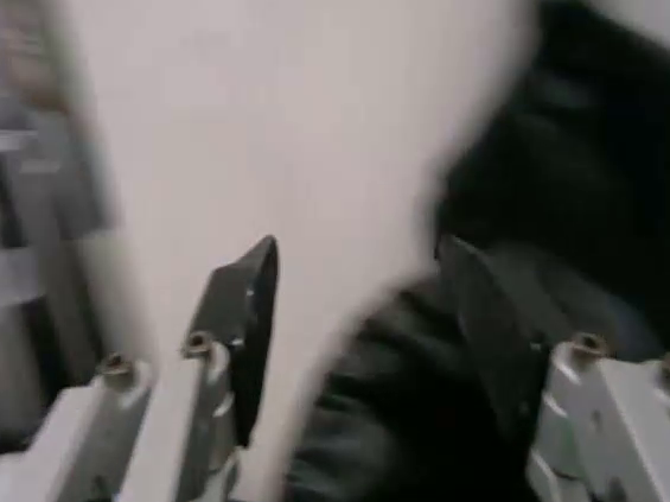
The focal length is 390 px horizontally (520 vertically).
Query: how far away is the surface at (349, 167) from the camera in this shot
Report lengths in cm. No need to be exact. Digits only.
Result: 52
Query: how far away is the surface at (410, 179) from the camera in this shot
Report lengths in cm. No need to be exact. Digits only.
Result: 49
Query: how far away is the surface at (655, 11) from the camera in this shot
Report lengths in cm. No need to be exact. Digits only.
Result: 35
